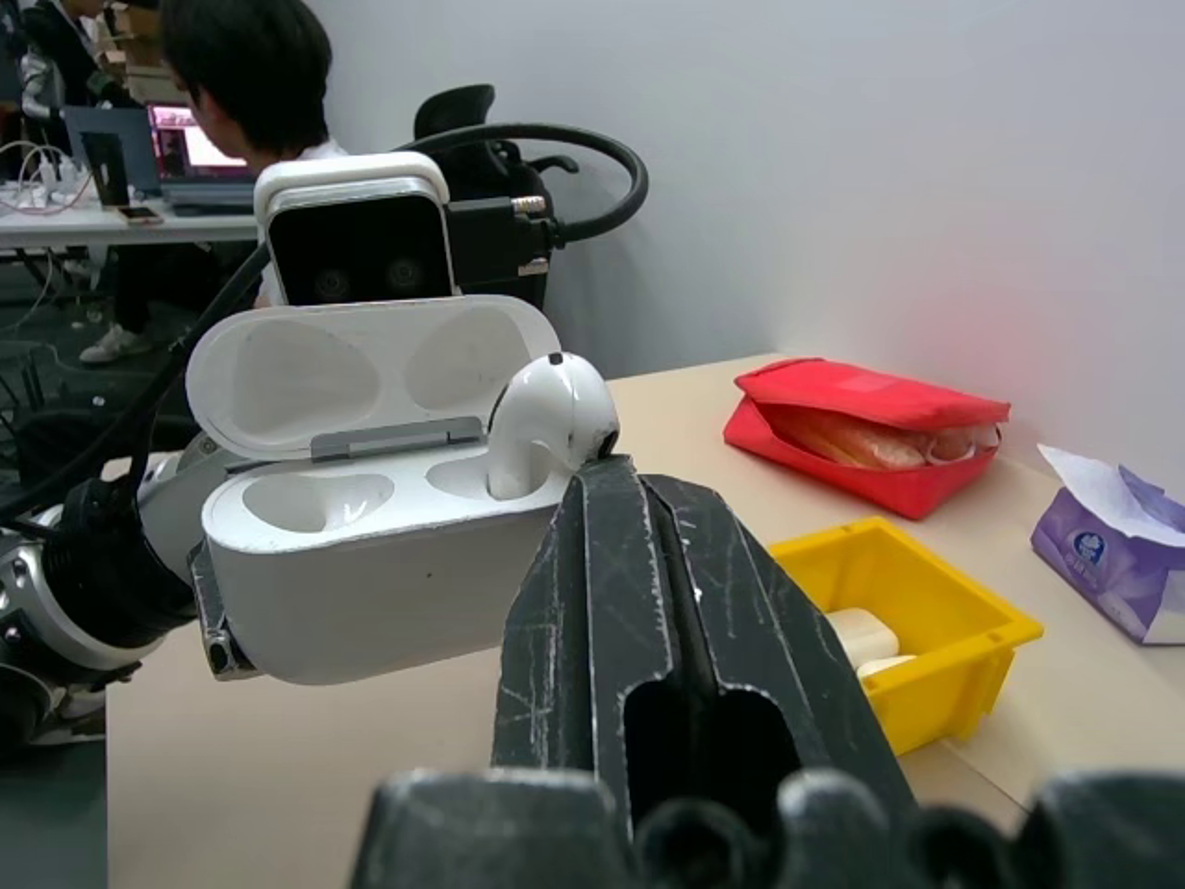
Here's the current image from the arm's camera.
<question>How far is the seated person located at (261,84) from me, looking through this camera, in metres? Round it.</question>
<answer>0.93 metres</answer>
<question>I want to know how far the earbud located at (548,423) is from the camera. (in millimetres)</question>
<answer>105 millimetres</answer>
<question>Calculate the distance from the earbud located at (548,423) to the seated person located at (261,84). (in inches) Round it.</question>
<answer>40 inches</answer>
